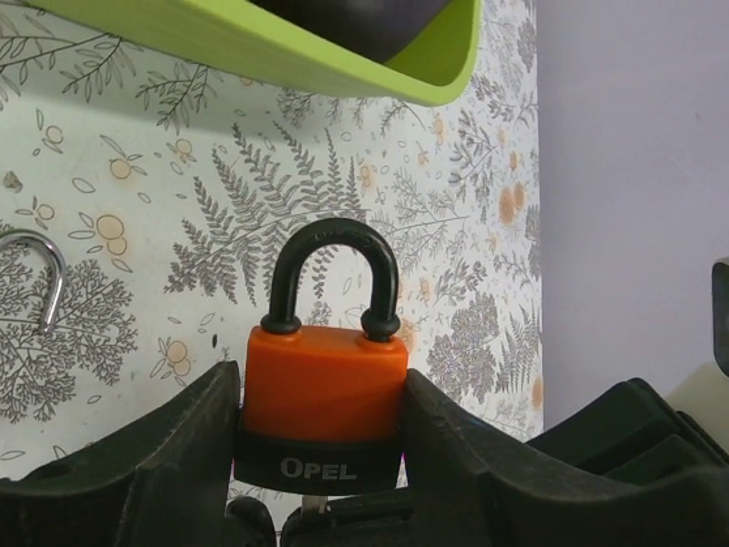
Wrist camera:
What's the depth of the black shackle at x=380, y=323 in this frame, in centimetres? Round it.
13 centimetres
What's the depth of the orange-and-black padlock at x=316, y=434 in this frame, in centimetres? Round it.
13 centimetres
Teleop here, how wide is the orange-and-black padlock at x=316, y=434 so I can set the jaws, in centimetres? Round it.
4 centimetres
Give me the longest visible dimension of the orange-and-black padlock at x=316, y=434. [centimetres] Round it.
7 centimetres
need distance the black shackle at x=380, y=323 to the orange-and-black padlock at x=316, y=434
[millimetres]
32 millimetres
